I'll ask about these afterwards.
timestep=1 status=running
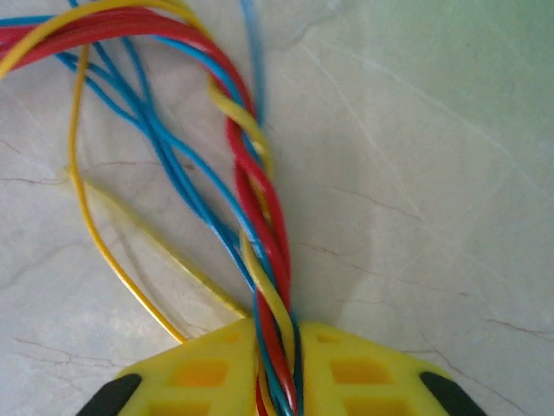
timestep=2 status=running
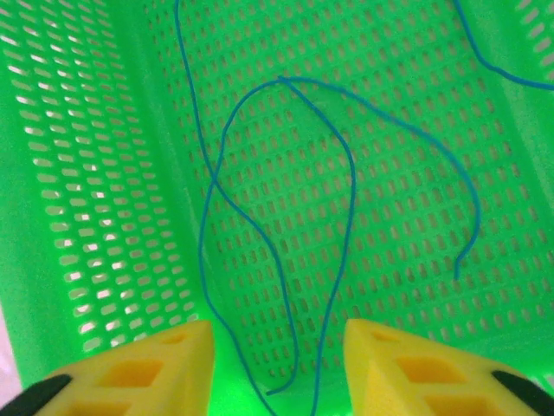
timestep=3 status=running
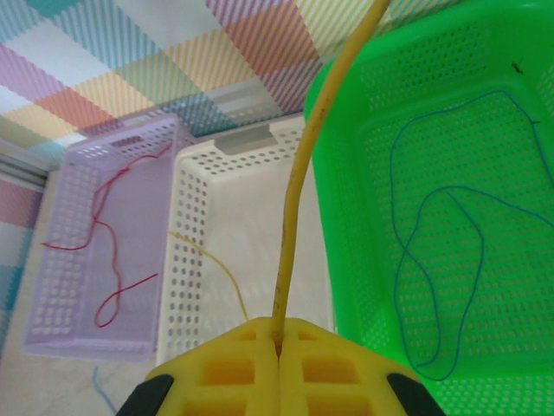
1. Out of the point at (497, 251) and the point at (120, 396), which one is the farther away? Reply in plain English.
I'd go with the point at (120, 396).
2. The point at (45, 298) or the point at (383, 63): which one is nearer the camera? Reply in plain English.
Looks like the point at (383, 63).
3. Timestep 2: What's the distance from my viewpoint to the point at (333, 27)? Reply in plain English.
191 mm or so.
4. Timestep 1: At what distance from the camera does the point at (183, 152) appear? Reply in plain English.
Roughly 91 mm.
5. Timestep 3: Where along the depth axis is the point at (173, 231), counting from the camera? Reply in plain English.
The depth is 438 mm.
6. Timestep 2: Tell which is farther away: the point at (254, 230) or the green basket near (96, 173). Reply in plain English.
The point at (254, 230) is further away.
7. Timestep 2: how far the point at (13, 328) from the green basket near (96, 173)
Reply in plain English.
74 mm or so.
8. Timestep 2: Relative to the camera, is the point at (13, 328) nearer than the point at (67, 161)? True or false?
True.
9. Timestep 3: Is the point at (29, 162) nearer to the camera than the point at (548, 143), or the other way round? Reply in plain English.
The point at (548, 143) is closer.
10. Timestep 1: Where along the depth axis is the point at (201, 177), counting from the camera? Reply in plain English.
Approximately 91 mm.
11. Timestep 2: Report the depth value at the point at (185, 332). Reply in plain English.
83 mm.
